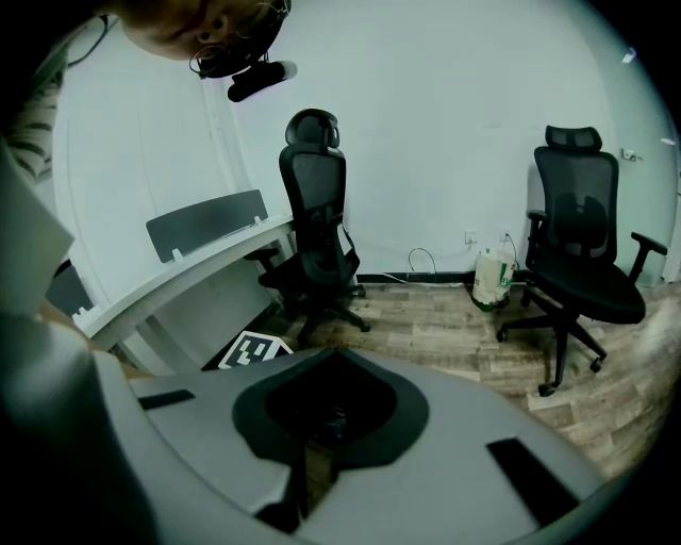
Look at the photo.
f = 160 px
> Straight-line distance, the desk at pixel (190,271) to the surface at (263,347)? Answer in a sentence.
I get 33.9cm.
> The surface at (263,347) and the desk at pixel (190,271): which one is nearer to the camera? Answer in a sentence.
That's the surface at (263,347).
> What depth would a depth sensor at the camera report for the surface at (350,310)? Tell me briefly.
Approximately 115.5cm.
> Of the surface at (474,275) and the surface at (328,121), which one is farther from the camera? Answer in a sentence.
The surface at (474,275) is farther.
